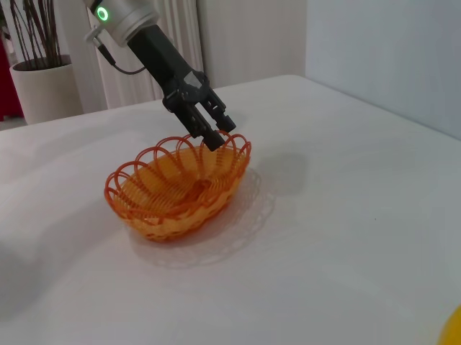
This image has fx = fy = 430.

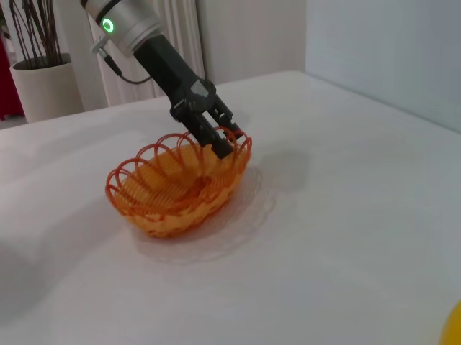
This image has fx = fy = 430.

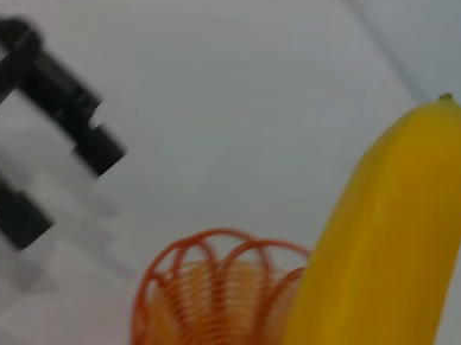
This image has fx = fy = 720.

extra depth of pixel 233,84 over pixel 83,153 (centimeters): 17.6
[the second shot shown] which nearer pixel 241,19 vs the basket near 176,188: basket near 176,188
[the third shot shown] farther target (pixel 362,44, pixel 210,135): pixel 362,44
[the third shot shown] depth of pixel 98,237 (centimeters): 34.9
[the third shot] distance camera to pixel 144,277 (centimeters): 33.1
